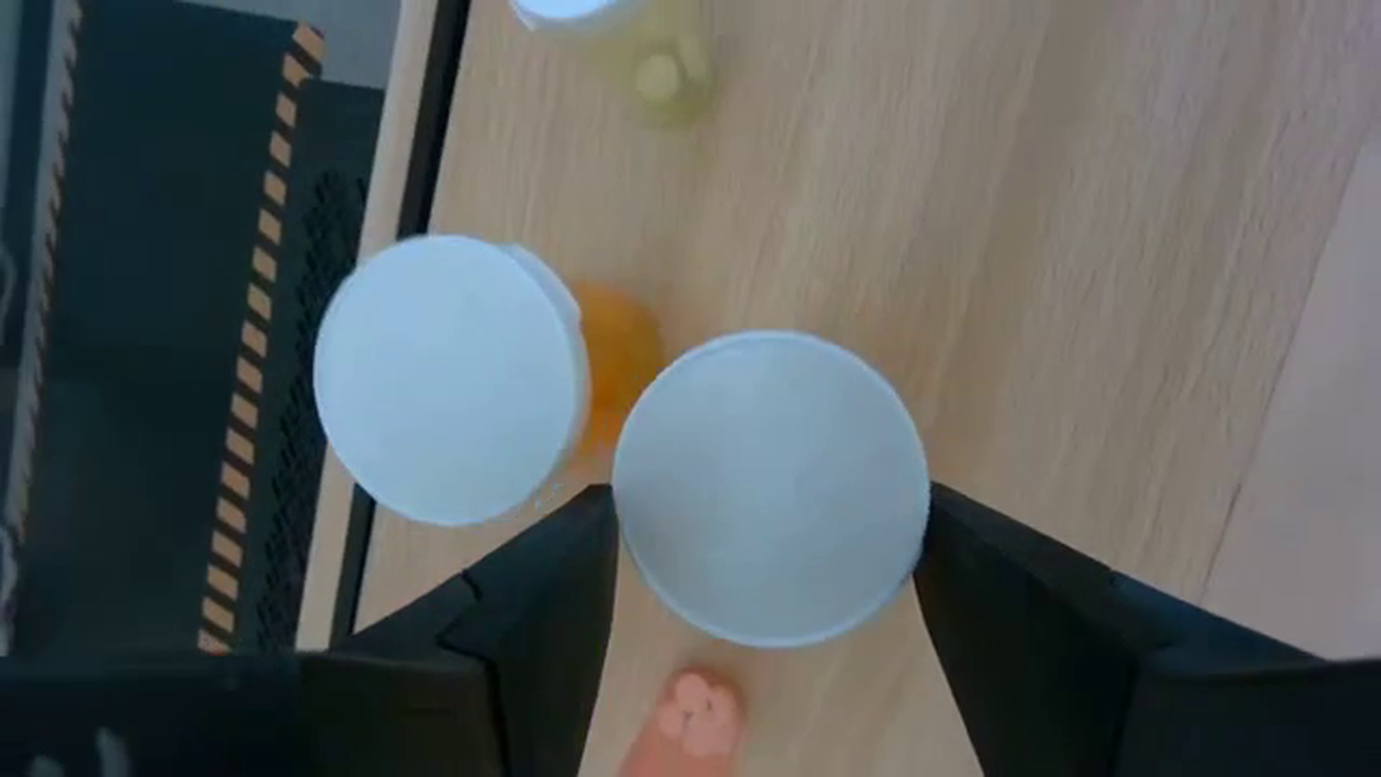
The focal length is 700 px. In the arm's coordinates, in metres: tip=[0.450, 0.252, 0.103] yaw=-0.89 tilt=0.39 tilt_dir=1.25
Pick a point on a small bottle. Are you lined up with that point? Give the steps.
Small bottle: pixel (650, 52)
Where the gripper would land: (762, 517)
Offset right in the picture ≈ -0.030 m
Offset up in the picture ≈ 0.092 m
Picture right, in the arm's axes = (cos(yaw), sin(yaw)) = (cos(-0.89), sin(-0.89)) = (0.629, -0.777)
Picture up, in the arm's axes = (-sin(yaw), cos(yaw)) = (0.777, 0.629)
Move = offset right × picture right + offset up × picture up = -0.030 × (0.629, -0.777) + 0.092 × (0.777, 0.629) = (0.053, 0.081) m
Goal = tip + move = (0.450, 0.252) + (0.053, 0.081) = (0.503, 0.333) m
Length of the move = √(0.053² + 0.081²) = 0.097 m
Lined up (within 0.02 m)? 0.097 ≥ 0.02, so no
